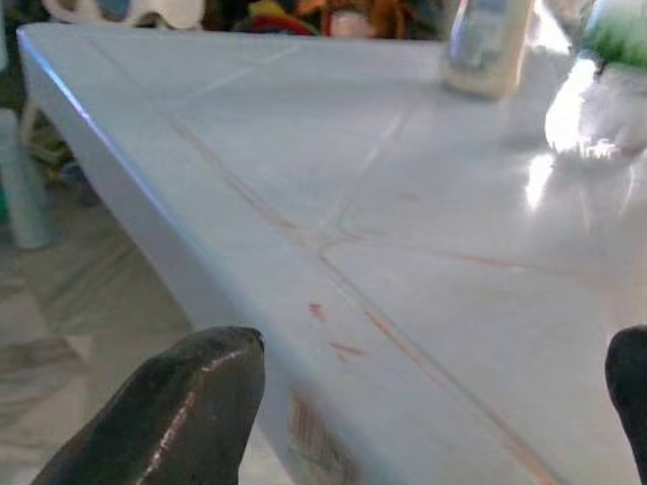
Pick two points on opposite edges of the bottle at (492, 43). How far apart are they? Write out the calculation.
Real size ≈ 5.4 cm
Edge pixels: (450, 36), (523, 49)
Size in pixels = √((523 - 450)² + (49 - 36)²) = 74 px
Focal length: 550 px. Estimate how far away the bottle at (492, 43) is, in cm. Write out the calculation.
Distance = focal length × real size / size in pixels = 550 × 5.4 / 74 = 40.1 cm
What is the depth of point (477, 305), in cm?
19.0
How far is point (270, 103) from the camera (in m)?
0.320
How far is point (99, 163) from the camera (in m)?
0.245
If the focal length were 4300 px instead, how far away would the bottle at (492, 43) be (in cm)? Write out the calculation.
Distance = focal length × real size / size in pixels = 4300 × 5.4 / 74 = 313.8 cm
